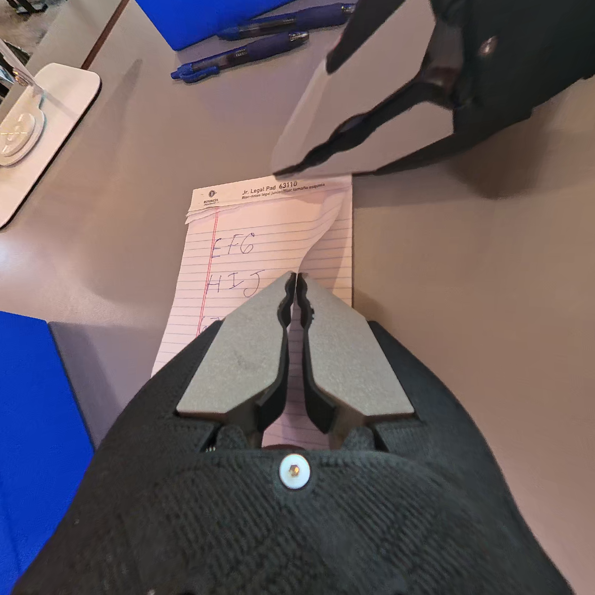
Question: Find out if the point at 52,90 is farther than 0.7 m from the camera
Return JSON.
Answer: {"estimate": false}

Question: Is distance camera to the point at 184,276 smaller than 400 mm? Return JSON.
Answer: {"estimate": true}

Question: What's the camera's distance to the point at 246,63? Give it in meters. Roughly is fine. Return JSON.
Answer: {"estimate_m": 0.23}

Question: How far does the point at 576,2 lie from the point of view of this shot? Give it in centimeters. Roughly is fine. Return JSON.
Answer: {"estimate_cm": 9}

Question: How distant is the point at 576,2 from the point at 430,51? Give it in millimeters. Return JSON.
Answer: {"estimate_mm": 47}

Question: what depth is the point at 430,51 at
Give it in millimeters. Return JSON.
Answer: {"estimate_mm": 115}

